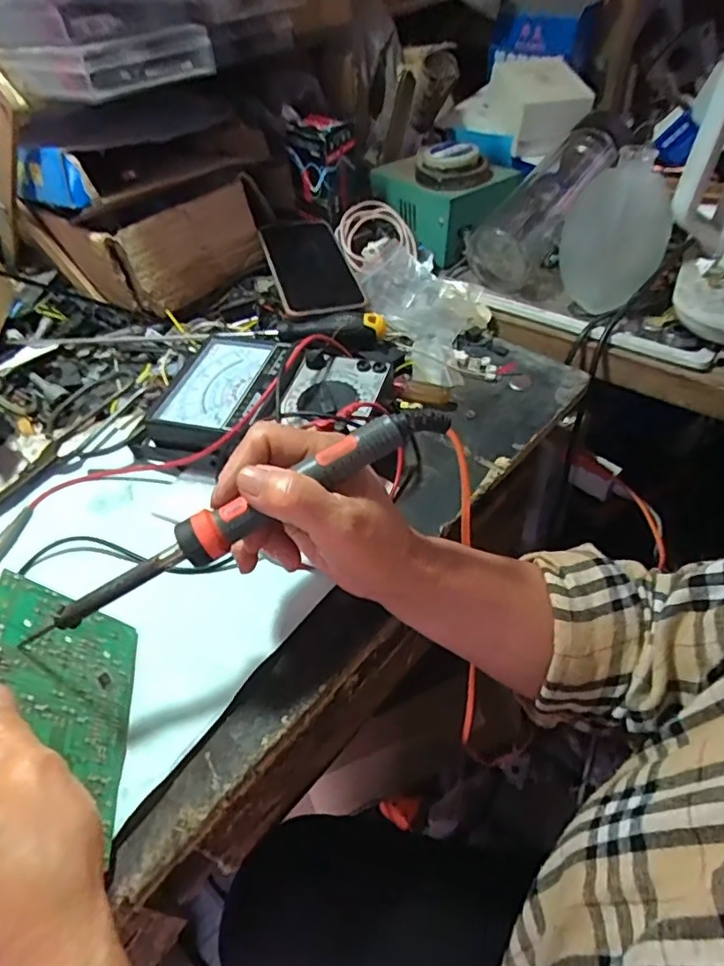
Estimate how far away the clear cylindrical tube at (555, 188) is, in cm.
59.9
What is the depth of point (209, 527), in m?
0.279
